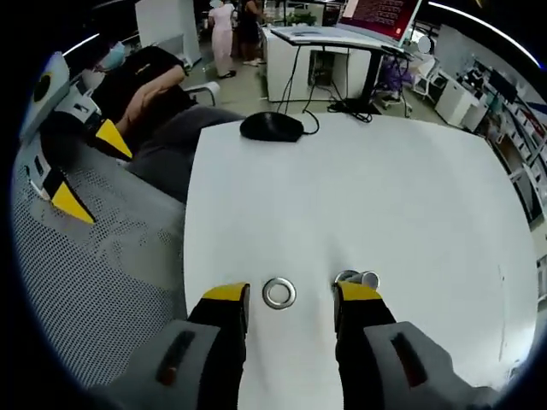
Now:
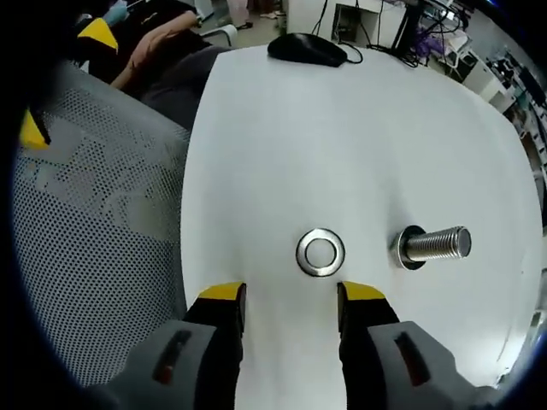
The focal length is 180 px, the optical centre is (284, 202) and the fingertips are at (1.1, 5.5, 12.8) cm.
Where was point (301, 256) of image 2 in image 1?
[266, 295]
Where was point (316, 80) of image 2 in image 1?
[277, 157]
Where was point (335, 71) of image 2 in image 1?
[293, 146]
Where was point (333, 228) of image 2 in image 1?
[287, 276]
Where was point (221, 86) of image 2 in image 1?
[207, 165]
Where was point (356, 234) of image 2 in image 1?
[304, 279]
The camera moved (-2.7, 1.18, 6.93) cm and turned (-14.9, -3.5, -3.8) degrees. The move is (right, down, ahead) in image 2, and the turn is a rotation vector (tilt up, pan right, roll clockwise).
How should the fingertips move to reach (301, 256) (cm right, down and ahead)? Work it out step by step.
In image 1: (266, 295)
Lens distortion: too large to triangulate
Depth by eye ≈ 13.2 cm
Right of the camera = (x - centre x) * depth / focal length = (301 - 284) * 13.2 / 180 = 1.2 cm
Down from the camera = (y - centre y) * depth / focal length = (256 - 202) * 13.2 / 180 = 4.0 cm
From the fingertips = (right, down, depth) - fingertips = (1.2, 4.0, 13.2) - (1.1, 5.5, 12.8) = (0.1, -1.5, 0.4) cm
Would closing now pinch that exact spot? maybe
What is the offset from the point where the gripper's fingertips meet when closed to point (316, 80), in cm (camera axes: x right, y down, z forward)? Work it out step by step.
In image 1: (277, 157)
Lens distortion: too large to triangulate
Depth by eye ≈ 18.3 cm
Right of the camera ≈ 3.9 cm
Down from the camera ≈ -15.0 cm
From the fingertips = (right, down, depth) - fingertips = (3.9, -15.0, 18.3) - (1.1, 5.5, 12.8) = (2.8, -20.5, 5.5) cm
Would closing now pinch that exact spot? no
